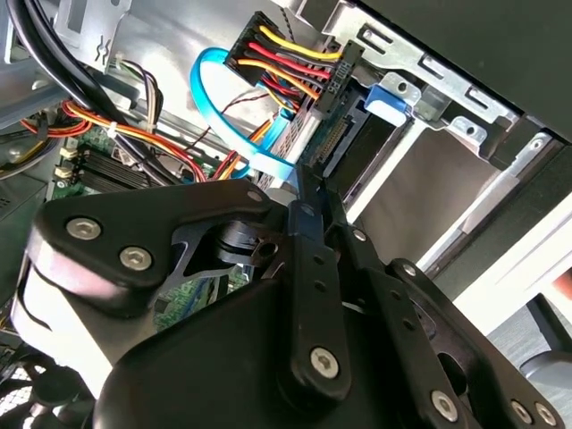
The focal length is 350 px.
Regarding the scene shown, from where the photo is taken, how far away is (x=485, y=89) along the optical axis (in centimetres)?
12.7

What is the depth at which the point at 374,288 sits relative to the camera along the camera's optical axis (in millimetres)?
92

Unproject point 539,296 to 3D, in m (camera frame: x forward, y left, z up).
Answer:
(0.814, -0.592, -0.195)

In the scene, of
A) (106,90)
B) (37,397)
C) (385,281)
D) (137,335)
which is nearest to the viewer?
(137,335)

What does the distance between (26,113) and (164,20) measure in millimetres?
119

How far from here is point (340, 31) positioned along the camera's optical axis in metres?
0.118

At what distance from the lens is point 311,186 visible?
0.141 metres

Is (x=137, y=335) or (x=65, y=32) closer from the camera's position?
(x=137, y=335)

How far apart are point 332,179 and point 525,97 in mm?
79

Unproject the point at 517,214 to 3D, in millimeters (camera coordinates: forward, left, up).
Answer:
(149, -99, -1)

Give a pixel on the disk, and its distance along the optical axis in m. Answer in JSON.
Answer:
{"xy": [350, 133], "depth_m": 0.153}

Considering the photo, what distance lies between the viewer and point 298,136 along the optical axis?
6.55 inches

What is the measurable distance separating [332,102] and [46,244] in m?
0.110

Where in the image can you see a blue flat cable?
[202, 98]

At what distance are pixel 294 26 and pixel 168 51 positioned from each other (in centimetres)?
10.0

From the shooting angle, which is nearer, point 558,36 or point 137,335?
point 137,335

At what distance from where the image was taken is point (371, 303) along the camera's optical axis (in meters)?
0.090

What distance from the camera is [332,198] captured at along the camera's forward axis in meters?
0.139

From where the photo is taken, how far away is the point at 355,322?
0.087m
